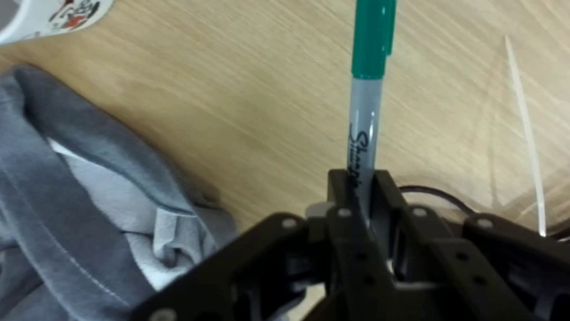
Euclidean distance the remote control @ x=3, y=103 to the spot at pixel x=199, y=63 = No remote control in this image.
